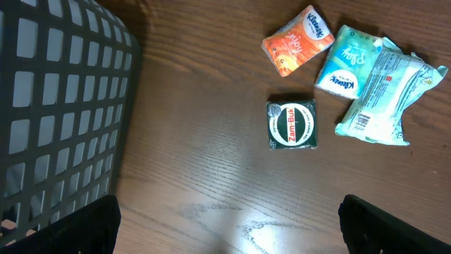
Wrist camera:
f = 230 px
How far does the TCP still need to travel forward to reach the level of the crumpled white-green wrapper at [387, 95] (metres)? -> 0.178 metres
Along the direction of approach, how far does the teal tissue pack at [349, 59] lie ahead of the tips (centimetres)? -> 20.4 centimetres
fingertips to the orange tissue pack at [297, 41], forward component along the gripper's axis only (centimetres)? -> 21.6 centimetres
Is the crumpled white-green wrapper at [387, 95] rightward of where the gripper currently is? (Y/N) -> Y
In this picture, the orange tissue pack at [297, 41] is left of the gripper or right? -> Right
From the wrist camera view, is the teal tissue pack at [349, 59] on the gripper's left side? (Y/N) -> N
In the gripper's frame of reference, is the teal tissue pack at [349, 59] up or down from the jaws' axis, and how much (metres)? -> Up: 0.026 metres
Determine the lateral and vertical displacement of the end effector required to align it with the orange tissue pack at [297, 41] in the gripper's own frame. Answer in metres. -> Right: 0.083 metres, up: 0.045 metres
